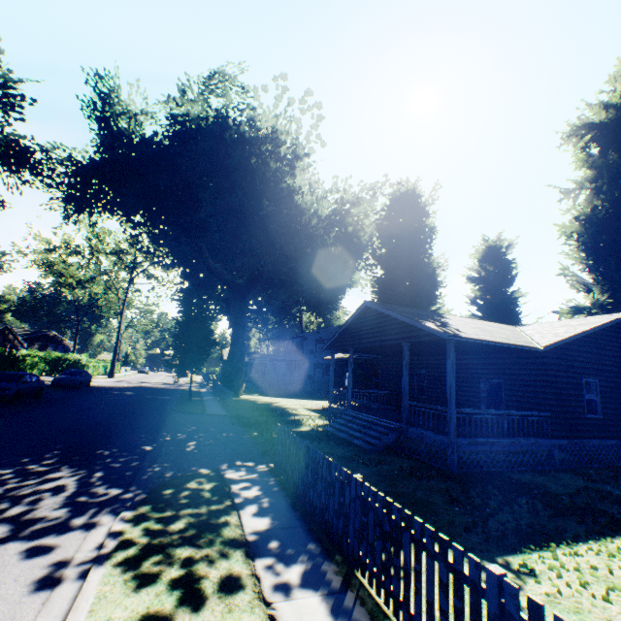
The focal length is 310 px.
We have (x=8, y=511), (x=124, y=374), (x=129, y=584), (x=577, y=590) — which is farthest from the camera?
(x=124, y=374)

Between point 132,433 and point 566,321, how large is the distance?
21.2 meters

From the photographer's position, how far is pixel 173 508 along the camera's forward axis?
600 centimetres

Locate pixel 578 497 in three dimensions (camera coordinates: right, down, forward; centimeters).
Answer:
(763, 531, 883)

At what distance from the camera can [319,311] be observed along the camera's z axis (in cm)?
3378

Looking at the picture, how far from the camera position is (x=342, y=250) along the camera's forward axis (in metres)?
26.8

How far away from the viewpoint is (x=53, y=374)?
139ft

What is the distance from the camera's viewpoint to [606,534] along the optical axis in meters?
6.60

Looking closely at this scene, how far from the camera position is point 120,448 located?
10.0 meters

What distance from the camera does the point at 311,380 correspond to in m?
43.7

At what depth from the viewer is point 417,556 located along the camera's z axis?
3.53m

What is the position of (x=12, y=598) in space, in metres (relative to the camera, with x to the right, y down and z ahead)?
(-3.54, 3.41, 3.69)

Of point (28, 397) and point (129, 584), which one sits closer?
point (129, 584)

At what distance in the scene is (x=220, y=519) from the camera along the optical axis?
18.8ft

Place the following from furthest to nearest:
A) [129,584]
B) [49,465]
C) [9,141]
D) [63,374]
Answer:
[63,374]
[9,141]
[49,465]
[129,584]

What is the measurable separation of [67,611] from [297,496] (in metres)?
4.39

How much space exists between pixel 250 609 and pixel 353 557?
1.79m

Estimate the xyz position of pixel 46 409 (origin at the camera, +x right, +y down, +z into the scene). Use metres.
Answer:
(-13.66, 5.14, 16.05)

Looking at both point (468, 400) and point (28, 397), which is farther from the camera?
point (28, 397)

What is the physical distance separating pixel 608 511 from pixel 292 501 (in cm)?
811

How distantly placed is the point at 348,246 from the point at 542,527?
23554mm

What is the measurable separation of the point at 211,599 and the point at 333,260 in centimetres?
2744
